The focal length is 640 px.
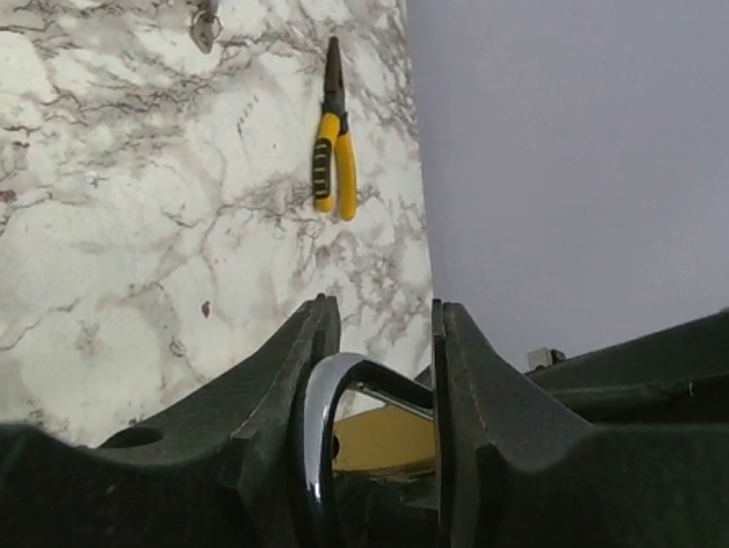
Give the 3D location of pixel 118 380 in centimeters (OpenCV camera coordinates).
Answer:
(-11.7, 5.0, 31.9)

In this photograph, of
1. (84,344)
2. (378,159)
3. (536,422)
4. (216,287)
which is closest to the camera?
(536,422)

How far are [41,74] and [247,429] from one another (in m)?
0.262

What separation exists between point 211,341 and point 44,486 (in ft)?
1.168

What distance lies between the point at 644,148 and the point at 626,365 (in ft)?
1.906

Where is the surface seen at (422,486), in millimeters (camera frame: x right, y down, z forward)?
(17, 61, 188)

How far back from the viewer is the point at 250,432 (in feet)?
0.249

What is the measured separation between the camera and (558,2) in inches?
28.48

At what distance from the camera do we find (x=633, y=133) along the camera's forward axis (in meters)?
0.709

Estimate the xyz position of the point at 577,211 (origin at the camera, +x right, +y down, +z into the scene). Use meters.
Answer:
(0.254, -0.074, 0.743)

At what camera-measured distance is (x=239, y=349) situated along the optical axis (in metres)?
0.412

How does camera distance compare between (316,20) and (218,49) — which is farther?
(316,20)

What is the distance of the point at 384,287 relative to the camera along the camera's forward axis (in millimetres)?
650

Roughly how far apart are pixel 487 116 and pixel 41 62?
577 millimetres

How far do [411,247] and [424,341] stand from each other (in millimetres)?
113

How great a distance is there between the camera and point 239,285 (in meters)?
0.415

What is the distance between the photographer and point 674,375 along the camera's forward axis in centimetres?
20.1

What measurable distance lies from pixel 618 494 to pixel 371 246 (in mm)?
592

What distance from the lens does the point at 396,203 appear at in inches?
27.38

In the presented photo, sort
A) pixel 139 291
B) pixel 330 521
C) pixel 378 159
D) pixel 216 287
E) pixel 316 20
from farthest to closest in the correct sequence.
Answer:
pixel 378 159
pixel 316 20
pixel 216 287
pixel 139 291
pixel 330 521

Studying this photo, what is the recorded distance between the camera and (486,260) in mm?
792

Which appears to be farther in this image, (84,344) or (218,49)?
(218,49)

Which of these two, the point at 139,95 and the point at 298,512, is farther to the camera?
the point at 139,95
